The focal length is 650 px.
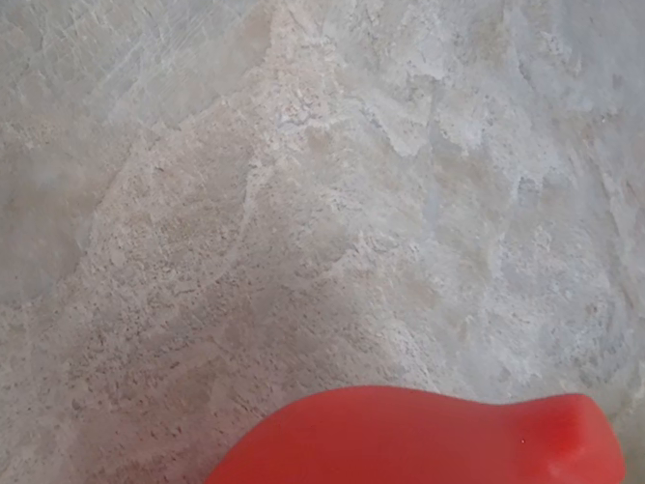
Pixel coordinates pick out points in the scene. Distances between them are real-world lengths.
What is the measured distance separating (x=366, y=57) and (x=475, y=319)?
11.4 centimetres

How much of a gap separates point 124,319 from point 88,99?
6.3cm

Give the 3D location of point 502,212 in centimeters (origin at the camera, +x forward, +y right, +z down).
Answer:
(34.6, 7.6, -1.4)

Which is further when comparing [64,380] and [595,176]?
[595,176]

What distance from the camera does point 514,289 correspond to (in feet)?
1.121

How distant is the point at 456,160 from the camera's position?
0.324 metres

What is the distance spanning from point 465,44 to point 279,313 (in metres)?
0.181

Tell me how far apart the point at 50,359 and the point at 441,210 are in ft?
0.635

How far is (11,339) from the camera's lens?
0.155 metres

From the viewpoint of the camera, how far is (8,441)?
0.494 feet

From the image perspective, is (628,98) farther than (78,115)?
Yes

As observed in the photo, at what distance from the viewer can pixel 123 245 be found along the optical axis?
185 millimetres

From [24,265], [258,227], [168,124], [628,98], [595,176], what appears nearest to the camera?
[24,265]

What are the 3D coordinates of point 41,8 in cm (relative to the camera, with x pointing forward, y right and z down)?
(17.3, -8.1, -6.5)

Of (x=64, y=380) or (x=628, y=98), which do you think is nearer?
(x=64, y=380)

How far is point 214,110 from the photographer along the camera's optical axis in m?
0.220

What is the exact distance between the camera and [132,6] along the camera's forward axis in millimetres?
199

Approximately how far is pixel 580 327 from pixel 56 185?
0.950ft

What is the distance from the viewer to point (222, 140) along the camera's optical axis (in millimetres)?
221

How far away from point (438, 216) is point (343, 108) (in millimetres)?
66

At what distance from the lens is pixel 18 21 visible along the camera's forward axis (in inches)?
6.58

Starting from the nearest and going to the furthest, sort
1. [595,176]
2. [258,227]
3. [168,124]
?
[168,124] < [258,227] < [595,176]

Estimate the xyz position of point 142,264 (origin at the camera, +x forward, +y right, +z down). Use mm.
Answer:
(190, -54, 7)
